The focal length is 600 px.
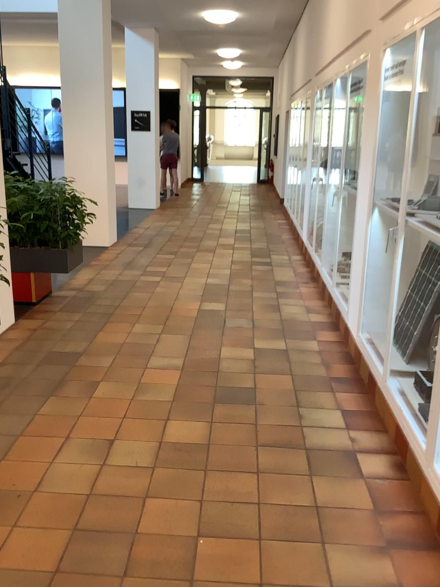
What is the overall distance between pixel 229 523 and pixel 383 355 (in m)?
1.60

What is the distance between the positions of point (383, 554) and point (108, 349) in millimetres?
2556

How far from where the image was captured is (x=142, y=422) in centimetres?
336

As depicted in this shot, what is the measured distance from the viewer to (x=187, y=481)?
2803 mm

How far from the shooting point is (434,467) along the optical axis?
265 centimetres

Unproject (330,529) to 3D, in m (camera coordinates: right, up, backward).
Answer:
(0.46, -0.97, -2.50)

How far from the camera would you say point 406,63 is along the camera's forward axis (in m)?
3.95

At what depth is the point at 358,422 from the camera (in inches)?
135

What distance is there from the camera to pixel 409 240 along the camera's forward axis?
3.32 metres

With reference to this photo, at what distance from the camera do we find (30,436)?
3.15 meters

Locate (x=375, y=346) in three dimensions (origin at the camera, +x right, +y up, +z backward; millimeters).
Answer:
(993, -342, -3858)

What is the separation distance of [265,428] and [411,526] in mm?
993

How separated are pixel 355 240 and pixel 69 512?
2975 millimetres

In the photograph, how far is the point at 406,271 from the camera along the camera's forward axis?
10.8 feet

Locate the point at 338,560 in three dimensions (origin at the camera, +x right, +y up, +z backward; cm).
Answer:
(45, -102, -232)

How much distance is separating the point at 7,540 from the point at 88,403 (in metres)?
1.25

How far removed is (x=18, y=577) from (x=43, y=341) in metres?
2.48

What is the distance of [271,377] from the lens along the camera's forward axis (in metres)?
4.01
